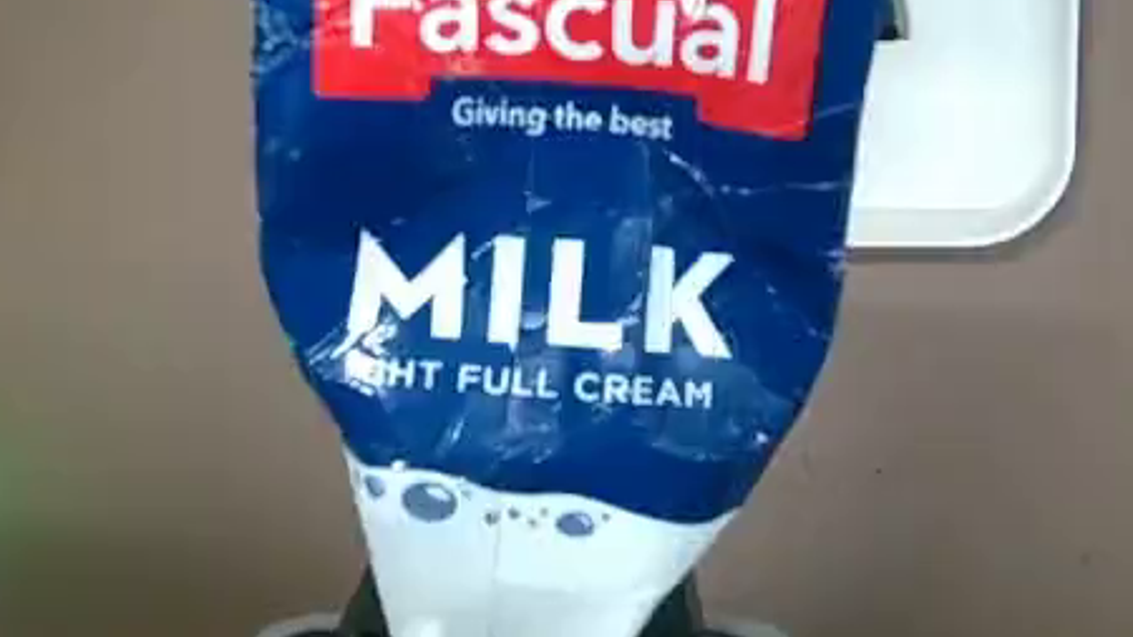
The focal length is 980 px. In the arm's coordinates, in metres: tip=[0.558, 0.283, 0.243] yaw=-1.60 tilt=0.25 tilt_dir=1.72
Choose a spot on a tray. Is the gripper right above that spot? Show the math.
Tray: at (970, 132)
Spot straight below the gripper: (541, 566)
Offset right in the picture ≈ 0.088 m
Offset up in the picture ≈ 0.055 m
Picture right, in the arm's axes = (cos(yaw), sin(yaw)) = (cos(-1.60), sin(-1.60)) = (-0.029, -1.000)
Picture up, in the arm's axes = (-sin(yaw), cos(yaw)) = (1.000, -0.029)
Move = offset right × picture right + offset up × picture up = 0.088 × (-0.029, -1.000) + 0.055 × (1.000, -0.029) = (0.052, -0.090) m
New position = tip + move = (0.558, 0.283) + (0.052, -0.090) = (0.610, 0.193) m
Distance to move = √(0.052² + (-0.090)²) = 0.104 m
Lined up (within 0.02 m)? 0.104 ≥ 0.02, so no
